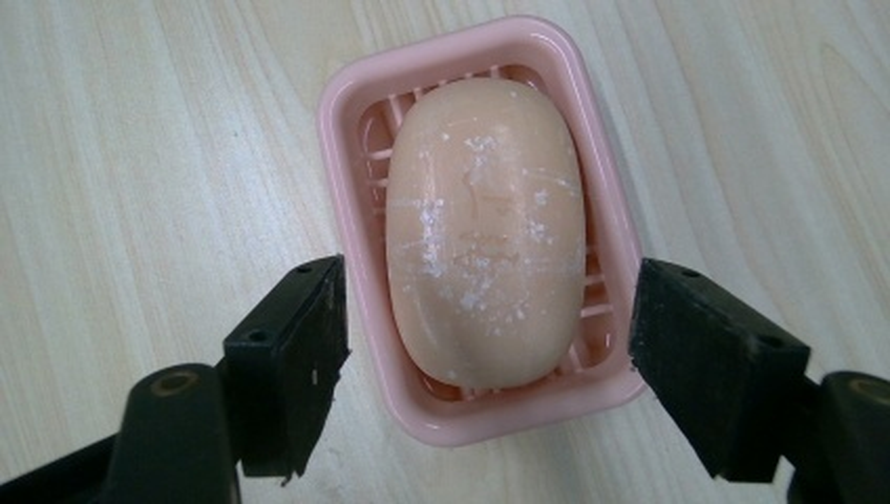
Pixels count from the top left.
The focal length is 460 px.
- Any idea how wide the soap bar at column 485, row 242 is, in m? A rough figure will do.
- 0.06 m.
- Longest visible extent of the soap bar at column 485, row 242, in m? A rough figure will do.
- 0.09 m.
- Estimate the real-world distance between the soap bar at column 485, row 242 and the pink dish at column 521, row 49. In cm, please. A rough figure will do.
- 6 cm.
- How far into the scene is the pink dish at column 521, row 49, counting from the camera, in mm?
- 142 mm.
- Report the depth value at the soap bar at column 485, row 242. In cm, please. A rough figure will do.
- 13 cm.
